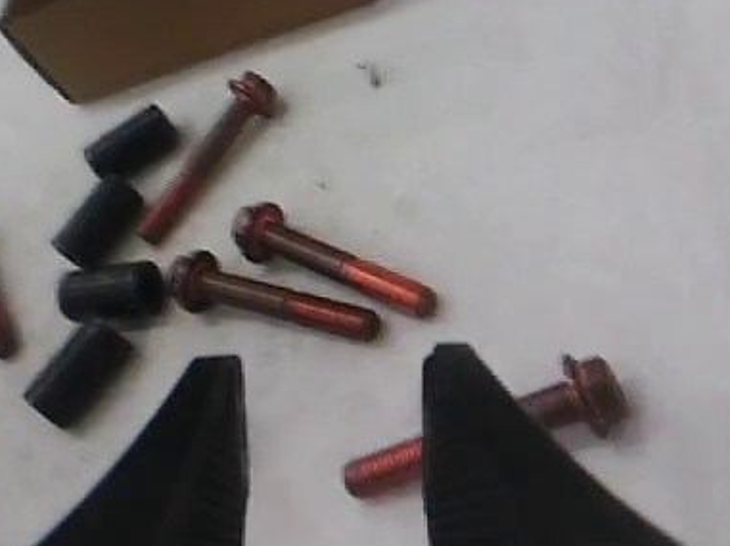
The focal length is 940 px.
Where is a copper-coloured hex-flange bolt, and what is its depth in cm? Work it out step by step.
Position in the image: (251, 91)
Opposite edges: (138, 227), (266, 81)
Apparent size = sqrt((266 - 138)^2 + (227 - 81)^2) = 194 px
Actual size: about 7.1 cm
Depth = focal length * actual size / apparent size = 940 * 7.1 / 194 = 34.4 cm
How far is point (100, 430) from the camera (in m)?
0.30
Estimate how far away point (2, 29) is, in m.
0.38
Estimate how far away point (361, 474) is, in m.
0.24
